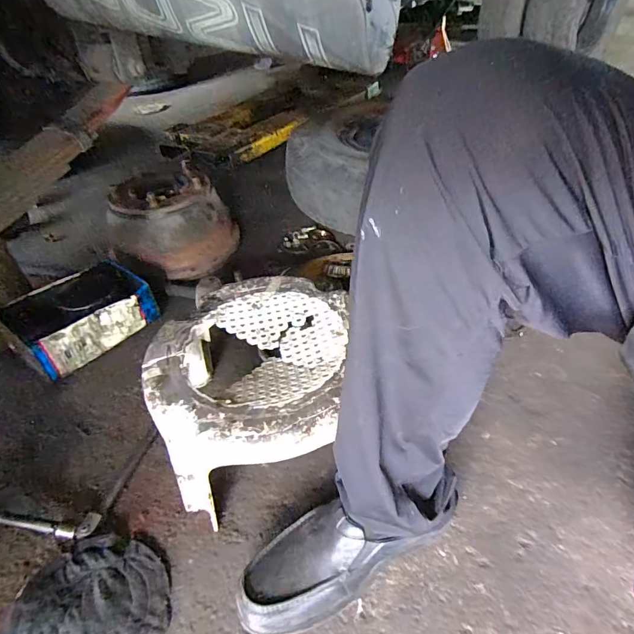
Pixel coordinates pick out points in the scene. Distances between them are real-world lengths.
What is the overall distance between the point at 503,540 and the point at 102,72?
0.970 meters

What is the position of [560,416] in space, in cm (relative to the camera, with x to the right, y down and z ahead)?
(41.4, 17.0, 69.3)

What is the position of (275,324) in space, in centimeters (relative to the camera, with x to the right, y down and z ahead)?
(-6.3, 1.2, 63.3)

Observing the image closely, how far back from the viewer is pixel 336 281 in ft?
3.061

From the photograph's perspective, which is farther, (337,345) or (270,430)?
(337,345)

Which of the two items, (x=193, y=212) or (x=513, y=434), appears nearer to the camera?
(x=513, y=434)

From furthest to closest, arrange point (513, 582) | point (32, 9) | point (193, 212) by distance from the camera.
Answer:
1. point (193, 212)
2. point (32, 9)
3. point (513, 582)

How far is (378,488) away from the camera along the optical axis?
39.8 centimetres

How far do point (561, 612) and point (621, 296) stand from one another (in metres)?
0.407

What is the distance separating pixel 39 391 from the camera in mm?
807

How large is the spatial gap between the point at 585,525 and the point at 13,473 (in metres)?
0.853

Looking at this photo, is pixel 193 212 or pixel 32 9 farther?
pixel 193 212

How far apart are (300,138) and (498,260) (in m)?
1.132

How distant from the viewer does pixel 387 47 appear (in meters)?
0.466

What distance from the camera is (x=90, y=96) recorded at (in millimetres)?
750

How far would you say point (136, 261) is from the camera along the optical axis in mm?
982

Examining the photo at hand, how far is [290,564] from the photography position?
1.580 feet

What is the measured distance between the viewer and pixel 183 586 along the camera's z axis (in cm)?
53.3

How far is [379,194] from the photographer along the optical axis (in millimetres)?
264

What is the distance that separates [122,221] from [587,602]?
1.082m

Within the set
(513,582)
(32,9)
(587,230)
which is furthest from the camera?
(32,9)

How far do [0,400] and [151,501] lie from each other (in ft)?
1.283

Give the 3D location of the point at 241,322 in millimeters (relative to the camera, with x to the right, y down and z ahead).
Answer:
(-115, 10, 638)
